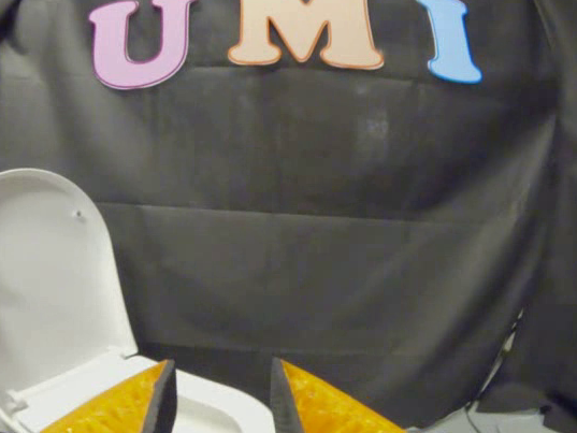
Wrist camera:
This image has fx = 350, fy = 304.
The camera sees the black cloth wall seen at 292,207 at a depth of 756 mm.
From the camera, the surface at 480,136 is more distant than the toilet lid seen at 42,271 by 249 mm.
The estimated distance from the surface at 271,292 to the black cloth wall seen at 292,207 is 224 mm.
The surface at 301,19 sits 662 mm from the camera.
